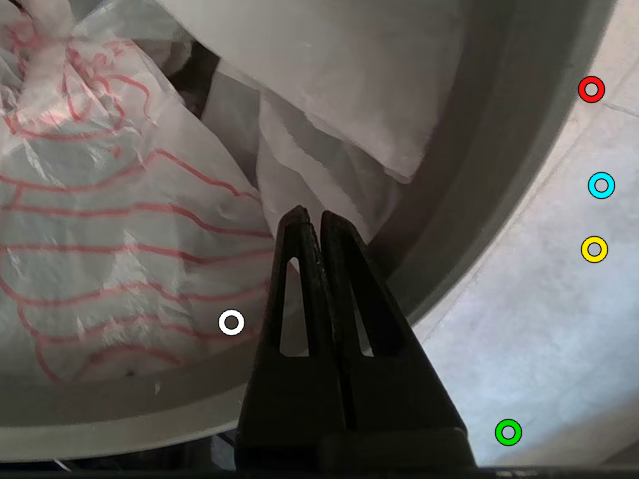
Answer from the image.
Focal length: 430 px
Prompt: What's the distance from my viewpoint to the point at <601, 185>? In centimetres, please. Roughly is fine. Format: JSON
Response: {"estimate_cm": 46}

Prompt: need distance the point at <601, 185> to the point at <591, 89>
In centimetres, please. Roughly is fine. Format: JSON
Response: {"estimate_cm": 11}

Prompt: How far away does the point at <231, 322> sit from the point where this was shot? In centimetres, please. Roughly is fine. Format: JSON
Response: {"estimate_cm": 16}

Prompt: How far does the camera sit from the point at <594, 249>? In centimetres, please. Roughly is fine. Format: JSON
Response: {"estimate_cm": 52}

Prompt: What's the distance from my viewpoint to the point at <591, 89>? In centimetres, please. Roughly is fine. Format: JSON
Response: {"estimate_cm": 39}

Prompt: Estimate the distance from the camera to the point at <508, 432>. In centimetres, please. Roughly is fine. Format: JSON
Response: {"estimate_cm": 81}

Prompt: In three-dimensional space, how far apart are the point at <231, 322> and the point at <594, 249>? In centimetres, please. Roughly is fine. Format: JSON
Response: {"estimate_cm": 50}

